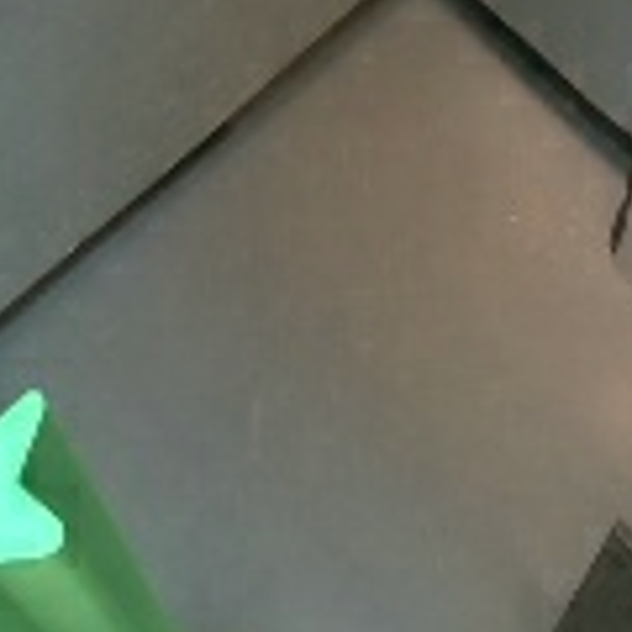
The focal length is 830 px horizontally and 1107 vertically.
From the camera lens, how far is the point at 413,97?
36.7cm

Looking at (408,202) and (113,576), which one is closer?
(113,576)

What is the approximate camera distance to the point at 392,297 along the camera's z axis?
327mm

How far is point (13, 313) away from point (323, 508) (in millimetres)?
139

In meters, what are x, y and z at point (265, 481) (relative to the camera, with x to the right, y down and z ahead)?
(-0.017, 0.043, 0.302)

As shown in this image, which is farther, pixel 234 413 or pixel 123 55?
pixel 123 55

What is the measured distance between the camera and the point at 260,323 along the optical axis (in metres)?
0.33

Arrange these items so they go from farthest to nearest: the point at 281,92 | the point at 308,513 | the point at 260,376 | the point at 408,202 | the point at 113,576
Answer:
the point at 281,92, the point at 408,202, the point at 260,376, the point at 308,513, the point at 113,576

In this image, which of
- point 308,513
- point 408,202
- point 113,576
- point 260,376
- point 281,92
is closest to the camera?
point 113,576

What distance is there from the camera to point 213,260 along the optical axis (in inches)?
13.43

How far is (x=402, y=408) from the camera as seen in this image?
30.8cm

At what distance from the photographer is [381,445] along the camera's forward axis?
0.30 meters

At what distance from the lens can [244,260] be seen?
0.34 metres

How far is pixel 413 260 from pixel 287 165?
6.6cm

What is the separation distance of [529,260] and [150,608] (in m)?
0.18

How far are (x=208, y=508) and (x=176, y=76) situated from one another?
13.5 cm

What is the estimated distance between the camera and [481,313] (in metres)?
0.32

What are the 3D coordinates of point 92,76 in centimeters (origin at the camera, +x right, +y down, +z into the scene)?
(-8.9, -7.2, 33.4)

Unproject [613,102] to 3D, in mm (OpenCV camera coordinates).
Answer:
(128, -69, 340)

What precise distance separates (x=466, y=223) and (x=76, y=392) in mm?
160

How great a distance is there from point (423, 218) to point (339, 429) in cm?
7.8

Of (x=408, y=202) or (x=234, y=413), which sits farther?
(x=408, y=202)

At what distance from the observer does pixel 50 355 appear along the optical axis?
330mm
